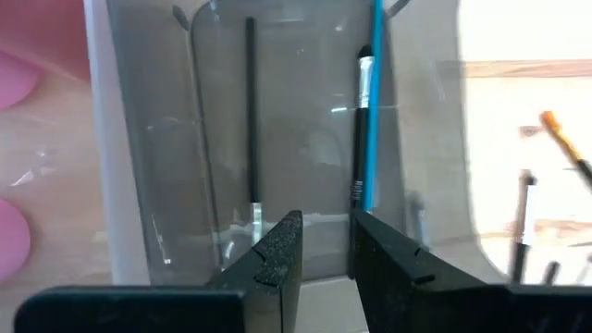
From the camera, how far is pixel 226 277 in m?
0.061

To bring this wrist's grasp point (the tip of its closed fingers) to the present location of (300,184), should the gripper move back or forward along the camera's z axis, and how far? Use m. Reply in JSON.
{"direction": "forward", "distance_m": 0.077}

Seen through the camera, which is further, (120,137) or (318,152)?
(318,152)

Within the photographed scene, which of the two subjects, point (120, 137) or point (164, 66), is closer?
point (120, 137)

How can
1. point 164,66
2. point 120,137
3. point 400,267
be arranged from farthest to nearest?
point 164,66 → point 120,137 → point 400,267

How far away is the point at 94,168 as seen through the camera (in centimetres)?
17.3

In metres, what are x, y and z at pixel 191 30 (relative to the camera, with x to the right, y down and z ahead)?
(-0.062, -0.080, 0.173)

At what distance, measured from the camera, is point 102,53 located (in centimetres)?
9.4

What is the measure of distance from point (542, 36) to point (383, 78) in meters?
0.116

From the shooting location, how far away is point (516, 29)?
0.197m

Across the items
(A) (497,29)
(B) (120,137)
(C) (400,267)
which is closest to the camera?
(C) (400,267)

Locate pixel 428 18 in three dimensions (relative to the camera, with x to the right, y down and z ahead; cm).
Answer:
(8.3, -9.6, 18.9)

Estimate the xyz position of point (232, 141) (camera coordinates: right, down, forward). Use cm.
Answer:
(-4.0, -1.6, 18.1)

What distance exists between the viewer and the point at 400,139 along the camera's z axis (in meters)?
0.193

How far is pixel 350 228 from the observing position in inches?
7.55

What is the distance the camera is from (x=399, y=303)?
0.216 feet

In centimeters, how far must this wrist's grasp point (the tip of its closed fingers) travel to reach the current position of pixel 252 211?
8.5

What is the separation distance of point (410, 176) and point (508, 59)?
10.3 cm

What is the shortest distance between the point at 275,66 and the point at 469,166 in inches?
5.63

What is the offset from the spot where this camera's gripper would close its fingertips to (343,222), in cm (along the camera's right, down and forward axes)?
(1.9, 1.5, 8.2)

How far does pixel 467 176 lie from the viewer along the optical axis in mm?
200

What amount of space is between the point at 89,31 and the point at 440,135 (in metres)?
0.190

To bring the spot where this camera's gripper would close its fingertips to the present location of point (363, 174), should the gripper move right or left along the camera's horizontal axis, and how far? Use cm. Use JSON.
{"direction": "right", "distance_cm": 3.0}

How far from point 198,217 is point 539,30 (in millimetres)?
255

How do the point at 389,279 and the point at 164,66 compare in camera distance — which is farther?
the point at 164,66

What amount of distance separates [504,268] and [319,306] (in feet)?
0.435

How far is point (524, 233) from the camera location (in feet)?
0.677
